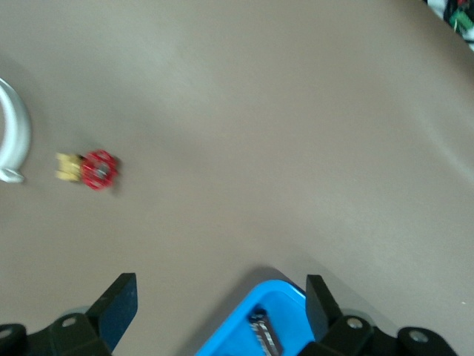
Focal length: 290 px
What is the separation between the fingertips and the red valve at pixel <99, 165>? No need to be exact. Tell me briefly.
approx 11 in

